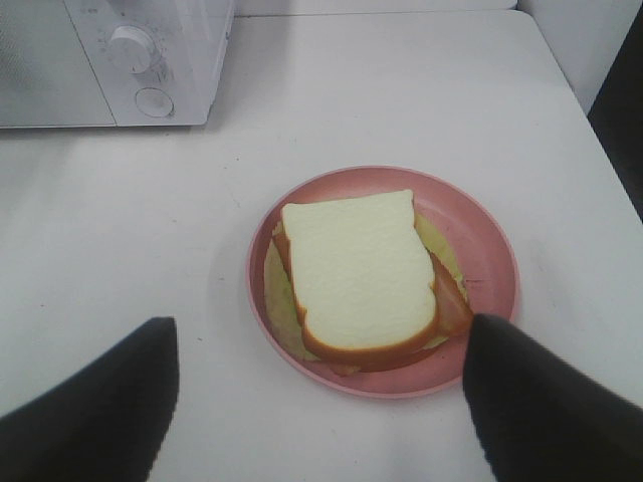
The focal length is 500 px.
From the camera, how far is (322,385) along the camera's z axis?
34.9 cm

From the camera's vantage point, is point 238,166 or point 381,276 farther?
point 238,166

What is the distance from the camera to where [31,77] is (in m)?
0.472

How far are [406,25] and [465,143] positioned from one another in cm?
23.1

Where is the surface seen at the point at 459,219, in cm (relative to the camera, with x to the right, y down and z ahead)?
(11.7, -0.1, 42.4)

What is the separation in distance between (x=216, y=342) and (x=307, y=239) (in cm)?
10.3

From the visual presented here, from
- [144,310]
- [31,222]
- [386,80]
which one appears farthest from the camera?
[386,80]

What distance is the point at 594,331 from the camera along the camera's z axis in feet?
1.227

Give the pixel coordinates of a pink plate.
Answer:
[481,251]

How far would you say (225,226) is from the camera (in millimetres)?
445

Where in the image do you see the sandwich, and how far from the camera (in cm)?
(357,274), 34.9 cm

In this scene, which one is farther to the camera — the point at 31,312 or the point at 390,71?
the point at 390,71

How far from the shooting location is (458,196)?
42.4 centimetres

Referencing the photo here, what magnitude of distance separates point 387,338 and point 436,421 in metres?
0.066

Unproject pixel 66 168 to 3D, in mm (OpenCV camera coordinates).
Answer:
(-251, -52, 500)

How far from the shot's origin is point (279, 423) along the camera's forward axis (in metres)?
0.334

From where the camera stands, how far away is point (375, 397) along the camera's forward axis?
0.322 meters

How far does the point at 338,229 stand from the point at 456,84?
29.1cm

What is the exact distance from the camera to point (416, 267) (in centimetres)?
34.9
